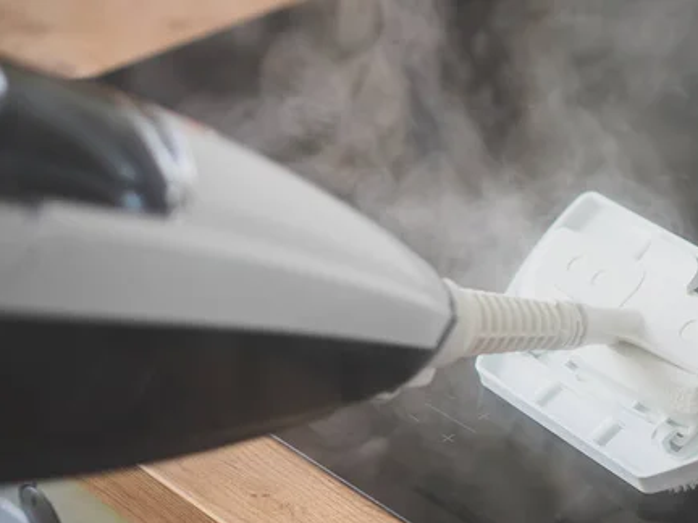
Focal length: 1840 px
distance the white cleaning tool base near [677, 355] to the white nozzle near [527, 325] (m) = 0.112
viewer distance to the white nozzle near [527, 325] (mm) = 837
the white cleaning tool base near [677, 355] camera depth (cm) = 91.7
